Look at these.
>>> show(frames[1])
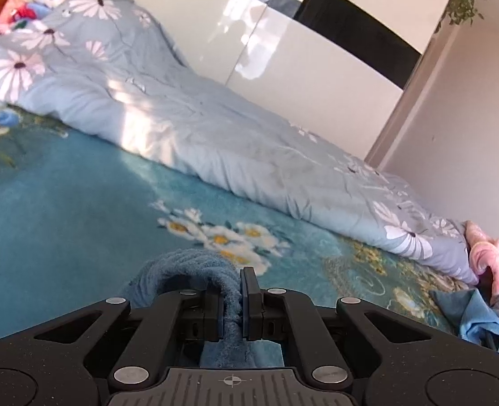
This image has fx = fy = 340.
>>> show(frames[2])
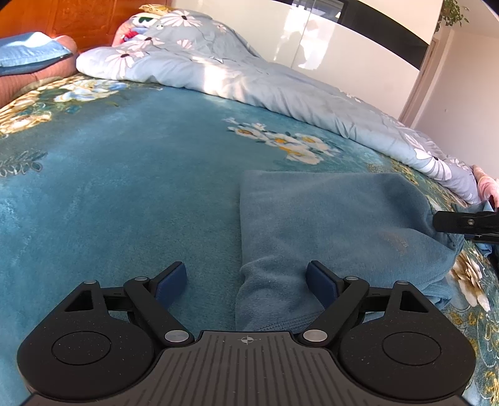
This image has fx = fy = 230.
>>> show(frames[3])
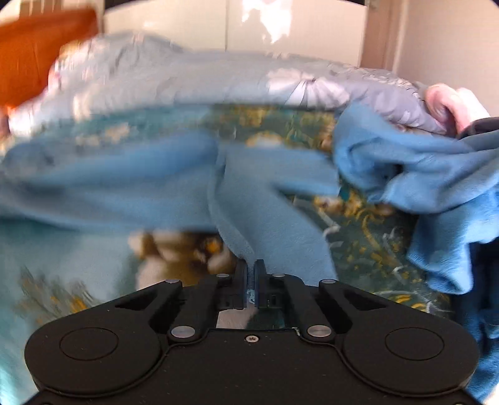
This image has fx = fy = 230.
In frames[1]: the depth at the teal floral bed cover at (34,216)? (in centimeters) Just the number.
31.4
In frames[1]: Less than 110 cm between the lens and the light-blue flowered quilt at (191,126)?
yes
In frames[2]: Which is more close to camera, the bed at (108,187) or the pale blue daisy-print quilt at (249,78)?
bed
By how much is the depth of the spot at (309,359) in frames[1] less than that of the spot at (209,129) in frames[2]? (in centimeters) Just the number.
28.5
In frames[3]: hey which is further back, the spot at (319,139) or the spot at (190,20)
spot at (190,20)
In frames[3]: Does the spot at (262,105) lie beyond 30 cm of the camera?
yes
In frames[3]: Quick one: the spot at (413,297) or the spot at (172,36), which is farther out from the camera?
spot at (172,36)
